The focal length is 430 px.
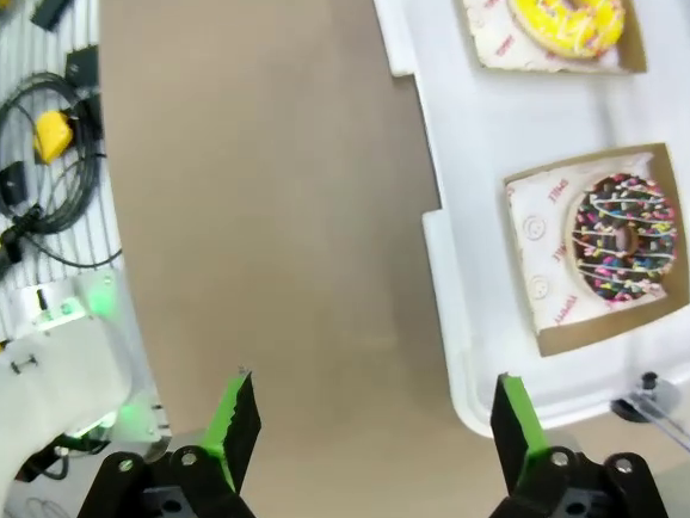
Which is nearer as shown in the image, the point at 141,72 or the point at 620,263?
the point at 620,263

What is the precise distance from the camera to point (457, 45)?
290mm

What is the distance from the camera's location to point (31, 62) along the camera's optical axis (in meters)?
0.49

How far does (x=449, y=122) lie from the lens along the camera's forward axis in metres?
0.30

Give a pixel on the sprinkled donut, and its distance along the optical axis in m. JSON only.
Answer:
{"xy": [623, 236], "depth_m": 0.264}

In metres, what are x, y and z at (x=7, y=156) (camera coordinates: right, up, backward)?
(-0.517, 0.158, -0.505)

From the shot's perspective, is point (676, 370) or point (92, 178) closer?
point (676, 370)

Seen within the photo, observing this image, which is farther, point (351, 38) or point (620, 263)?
point (351, 38)

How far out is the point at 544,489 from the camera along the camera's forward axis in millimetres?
82

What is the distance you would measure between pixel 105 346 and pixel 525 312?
0.48 m

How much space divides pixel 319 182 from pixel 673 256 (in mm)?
281

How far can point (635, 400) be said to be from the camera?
26.9 cm

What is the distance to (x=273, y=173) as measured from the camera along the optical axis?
0.33 m

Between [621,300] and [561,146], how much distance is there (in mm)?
124

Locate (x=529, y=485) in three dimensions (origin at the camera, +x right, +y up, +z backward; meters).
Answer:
(0.043, -0.052, -0.085)

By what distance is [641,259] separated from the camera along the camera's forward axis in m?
0.26

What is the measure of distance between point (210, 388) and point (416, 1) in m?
0.36

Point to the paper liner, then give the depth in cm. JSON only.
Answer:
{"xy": [542, 279], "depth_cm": 30.6}

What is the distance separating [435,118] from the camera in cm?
29.9
